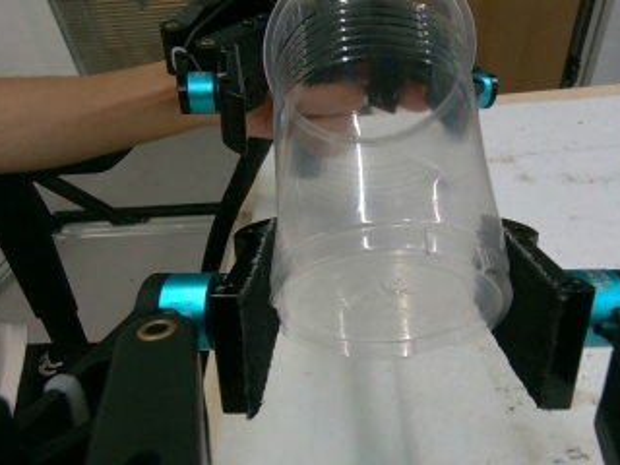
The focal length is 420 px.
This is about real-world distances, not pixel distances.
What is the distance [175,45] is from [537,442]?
0.757 ft

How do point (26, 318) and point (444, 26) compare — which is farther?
point (26, 318)

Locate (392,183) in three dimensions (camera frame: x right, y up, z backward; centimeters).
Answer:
(1.6, 1.0, -8.1)

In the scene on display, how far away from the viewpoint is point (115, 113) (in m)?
0.328

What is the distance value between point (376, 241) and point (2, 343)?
0.423 metres

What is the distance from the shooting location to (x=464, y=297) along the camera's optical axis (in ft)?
0.267

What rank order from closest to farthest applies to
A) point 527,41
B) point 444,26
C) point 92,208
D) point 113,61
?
1. point 444,26
2. point 92,208
3. point 527,41
4. point 113,61

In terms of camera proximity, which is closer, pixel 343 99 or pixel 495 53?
pixel 343 99

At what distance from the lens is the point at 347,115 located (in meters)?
0.087

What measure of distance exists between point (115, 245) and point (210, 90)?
141.2 centimetres

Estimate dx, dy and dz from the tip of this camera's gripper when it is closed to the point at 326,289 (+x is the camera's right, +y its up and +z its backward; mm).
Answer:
(-13, -5, 29)

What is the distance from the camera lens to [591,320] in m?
0.074

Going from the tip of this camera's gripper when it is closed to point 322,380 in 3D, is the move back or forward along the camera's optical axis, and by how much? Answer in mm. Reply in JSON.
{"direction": "forward", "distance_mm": 111}

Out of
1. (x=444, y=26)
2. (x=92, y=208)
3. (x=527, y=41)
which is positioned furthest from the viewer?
(x=527, y=41)

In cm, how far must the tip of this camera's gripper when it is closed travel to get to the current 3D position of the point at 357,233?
3.5

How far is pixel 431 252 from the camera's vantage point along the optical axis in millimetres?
75

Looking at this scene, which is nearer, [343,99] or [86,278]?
[343,99]

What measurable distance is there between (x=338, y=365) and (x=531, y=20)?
6.498ft

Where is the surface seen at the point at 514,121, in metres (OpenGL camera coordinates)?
(0.233, 0.127, -0.464)

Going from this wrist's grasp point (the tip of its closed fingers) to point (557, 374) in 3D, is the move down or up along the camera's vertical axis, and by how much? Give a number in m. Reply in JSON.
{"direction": "down", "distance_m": 0.021}

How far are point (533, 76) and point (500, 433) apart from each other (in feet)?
6.624

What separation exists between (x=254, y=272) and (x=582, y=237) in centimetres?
29.3

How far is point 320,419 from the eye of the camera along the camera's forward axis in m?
0.206

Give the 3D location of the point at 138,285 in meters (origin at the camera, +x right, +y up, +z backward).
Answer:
(-0.495, -0.155, -1.255)

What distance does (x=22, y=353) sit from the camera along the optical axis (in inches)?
14.83

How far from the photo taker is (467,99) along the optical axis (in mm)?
94

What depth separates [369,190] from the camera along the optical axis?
0.080m
